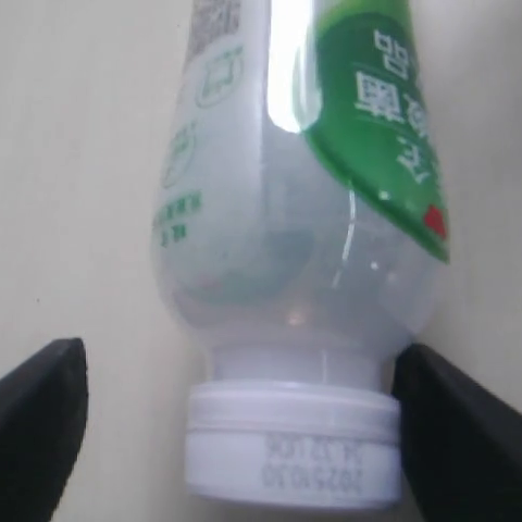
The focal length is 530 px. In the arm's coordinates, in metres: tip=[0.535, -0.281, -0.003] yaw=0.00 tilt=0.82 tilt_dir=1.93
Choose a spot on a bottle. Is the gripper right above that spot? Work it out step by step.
Bottle: pixel (253, 250)
Spot straight below the gripper: (248, 379)
Offset right in the picture ≈ 0.014 m
Offset up in the picture ≈ 0.017 m
Picture right, in the arm's axes = (cos(yaw), sin(yaw)) = (cos(0.00), sin(0.00)) = (1.000, 0.000)
Picture up, in the arm's axes = (-sin(yaw), cos(yaw)) = (0.000, 1.000)
Move = offset right × picture right + offset up × picture up = 0.014 × (1.000, 0.000) + 0.017 × (0.000, 1.000) = (0.014, 0.017) m
New position = tip + move = (0.535, -0.281) + (0.014, 0.017) = (0.549, -0.264) m
Distance to move = √(0.014² + 0.017²) = 0.022 m
Lined up (within 0.02 m)? 0.022 ≥ 0.02, so no
